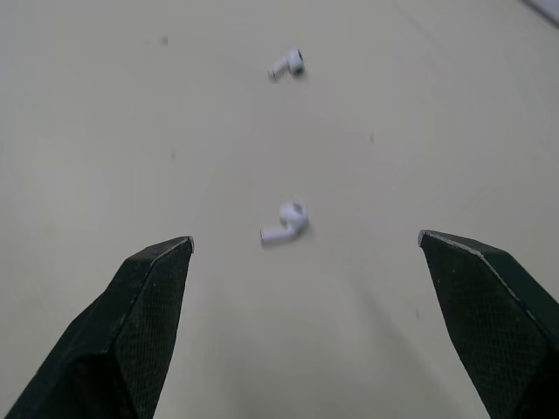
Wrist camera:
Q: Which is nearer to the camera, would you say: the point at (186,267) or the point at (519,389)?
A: The point at (519,389)
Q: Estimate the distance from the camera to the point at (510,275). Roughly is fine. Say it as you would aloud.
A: Seven centimetres
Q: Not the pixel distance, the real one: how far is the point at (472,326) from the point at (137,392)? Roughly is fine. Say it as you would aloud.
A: Seven centimetres
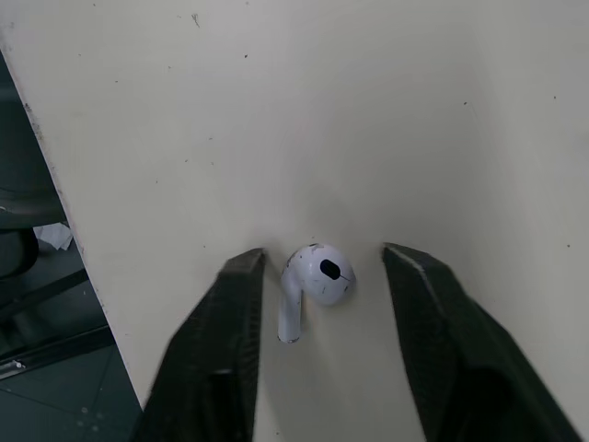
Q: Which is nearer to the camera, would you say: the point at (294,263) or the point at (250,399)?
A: The point at (250,399)
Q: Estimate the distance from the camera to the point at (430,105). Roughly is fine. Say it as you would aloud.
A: Ten centimetres
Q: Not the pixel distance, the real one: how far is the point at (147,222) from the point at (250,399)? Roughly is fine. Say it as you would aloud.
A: Six centimetres
